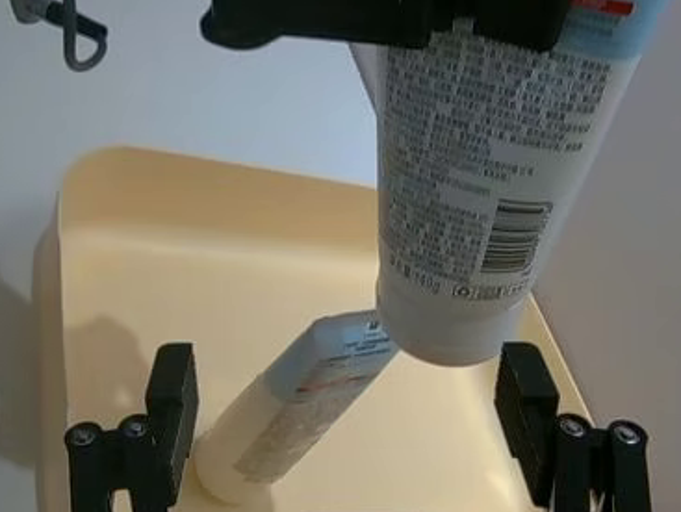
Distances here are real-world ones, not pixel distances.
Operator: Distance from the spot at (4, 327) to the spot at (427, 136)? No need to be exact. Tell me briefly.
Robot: Looks like 37 cm.
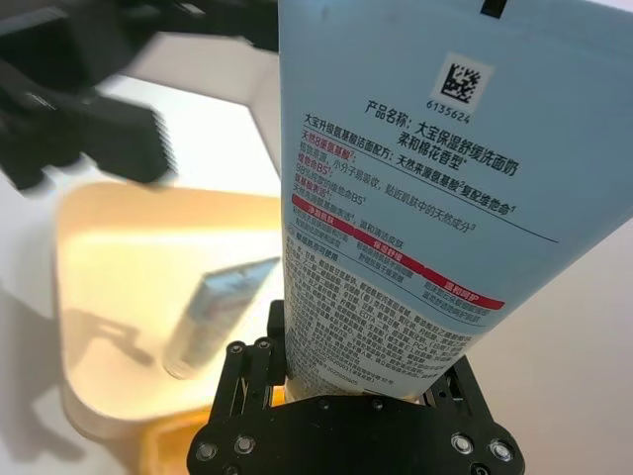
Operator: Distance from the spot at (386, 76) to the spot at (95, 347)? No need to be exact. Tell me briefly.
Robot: Looks like 40 cm.
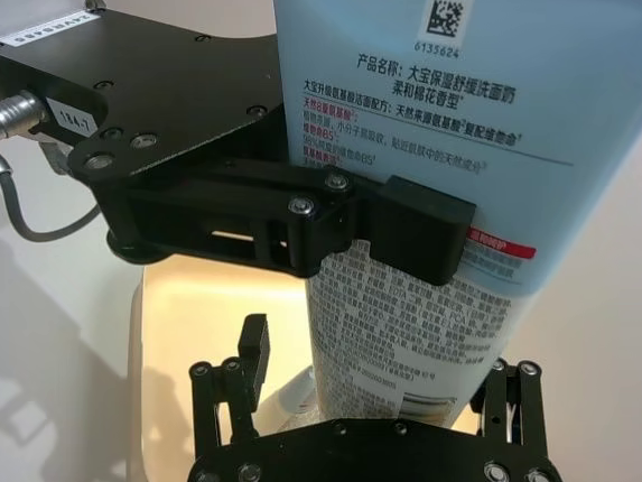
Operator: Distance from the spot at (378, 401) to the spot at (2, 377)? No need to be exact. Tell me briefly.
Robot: Looks like 35 cm.
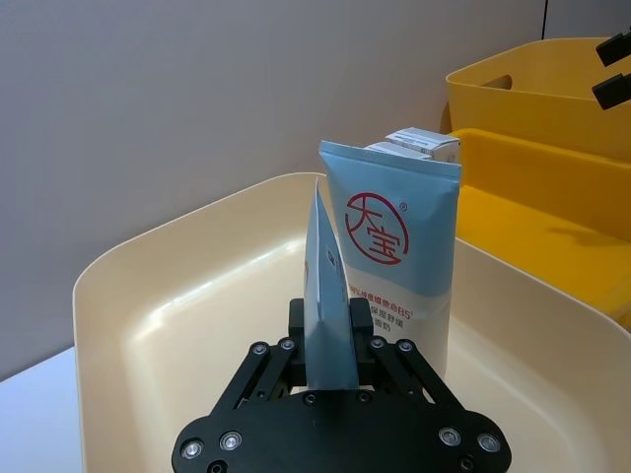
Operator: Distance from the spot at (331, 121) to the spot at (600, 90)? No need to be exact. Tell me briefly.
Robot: Looks like 23 cm.
